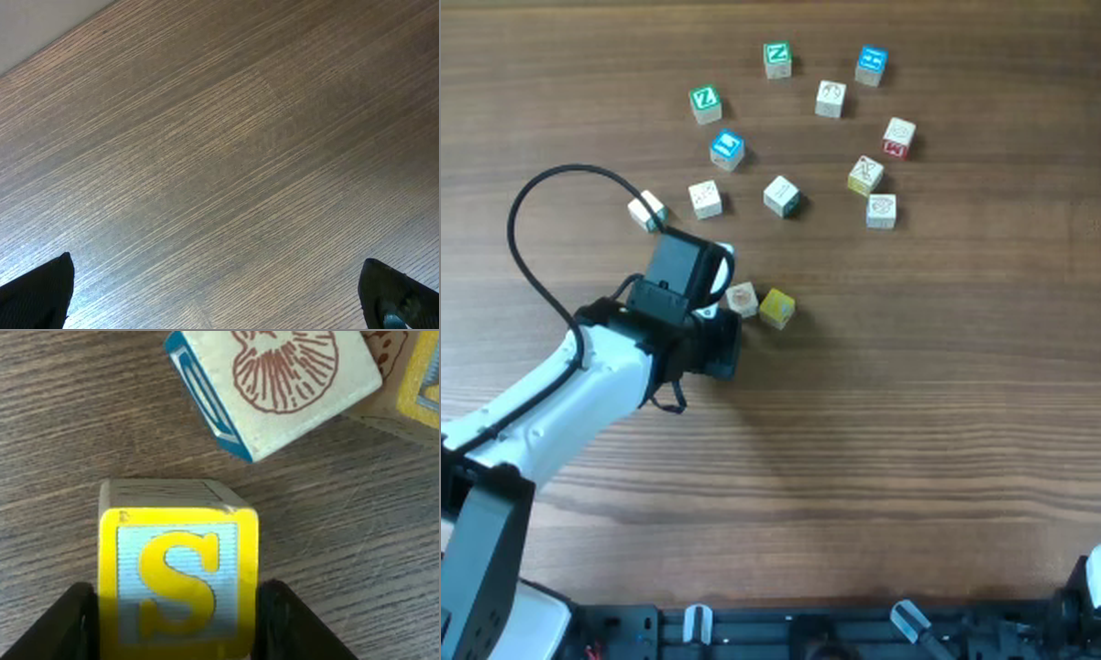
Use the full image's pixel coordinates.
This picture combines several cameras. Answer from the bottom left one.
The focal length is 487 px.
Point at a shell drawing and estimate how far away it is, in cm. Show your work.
Pixel: (272, 373)
Edges: (236, 385), (331, 331)
Size in pixels = √((331 − 236)² + (385 − 331)²) = 109 px
Physical size ≈ 2.1 cm
Distance = focal length × physical size / size in pixels = 487 × 2.1 / 109 = 9.4 cm
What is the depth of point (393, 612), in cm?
13.0
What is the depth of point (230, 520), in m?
0.090
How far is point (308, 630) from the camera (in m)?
0.071
